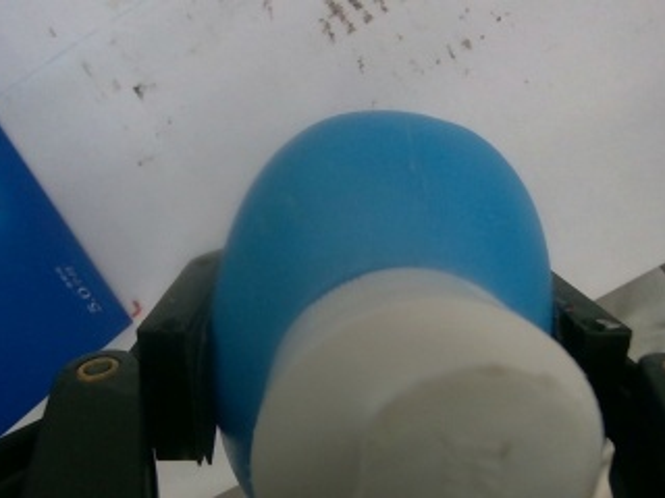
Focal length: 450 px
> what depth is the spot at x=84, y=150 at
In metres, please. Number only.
0.27
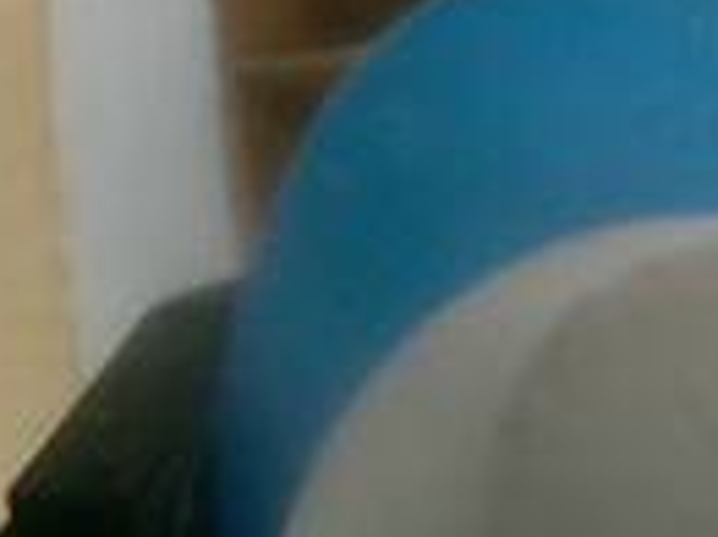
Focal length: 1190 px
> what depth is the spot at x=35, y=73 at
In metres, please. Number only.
0.50
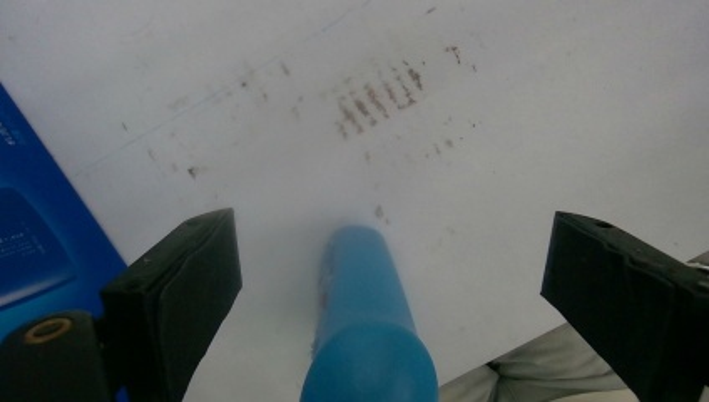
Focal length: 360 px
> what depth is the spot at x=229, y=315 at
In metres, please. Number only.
0.29
